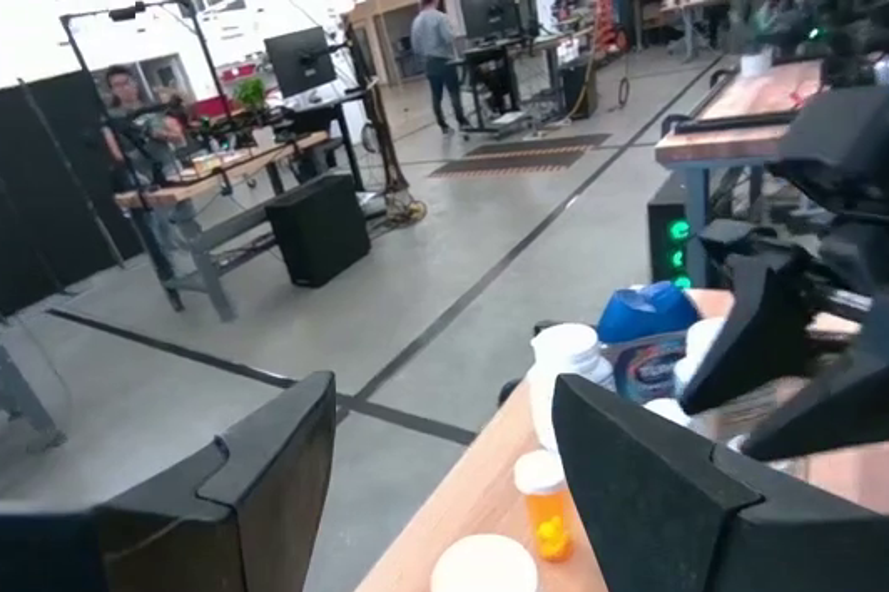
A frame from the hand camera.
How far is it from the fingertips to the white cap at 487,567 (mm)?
161 millimeters
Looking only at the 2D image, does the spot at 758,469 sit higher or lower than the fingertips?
Lower
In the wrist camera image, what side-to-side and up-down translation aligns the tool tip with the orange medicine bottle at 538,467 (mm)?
Right 61 millimeters, then down 127 millimeters
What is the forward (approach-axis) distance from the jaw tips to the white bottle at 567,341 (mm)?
225 millimeters
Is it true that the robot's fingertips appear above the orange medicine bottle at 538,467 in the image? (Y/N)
Y
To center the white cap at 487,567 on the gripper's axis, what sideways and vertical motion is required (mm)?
Right 25 millimeters, then down 133 millimeters
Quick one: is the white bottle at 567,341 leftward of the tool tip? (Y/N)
N
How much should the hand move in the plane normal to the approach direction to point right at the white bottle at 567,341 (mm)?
Right 93 millimeters, then down 86 millimeters
